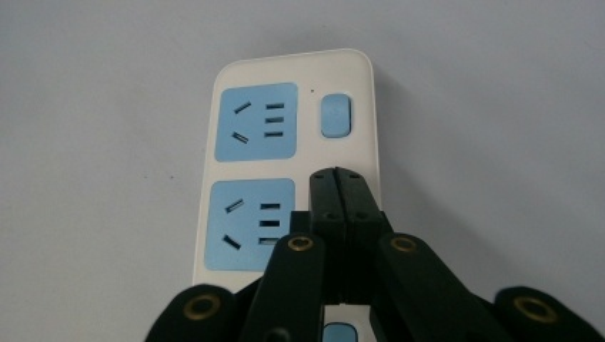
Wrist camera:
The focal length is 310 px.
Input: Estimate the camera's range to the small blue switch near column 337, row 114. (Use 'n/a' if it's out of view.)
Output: The small blue switch near column 337, row 114 is at a depth of 4.7 inches.
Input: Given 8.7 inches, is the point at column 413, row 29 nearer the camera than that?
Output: yes
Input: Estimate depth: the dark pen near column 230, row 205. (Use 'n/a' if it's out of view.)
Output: n/a
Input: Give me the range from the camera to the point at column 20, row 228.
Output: The z-distance from the camera to the point at column 20, row 228 is 6.9 inches.
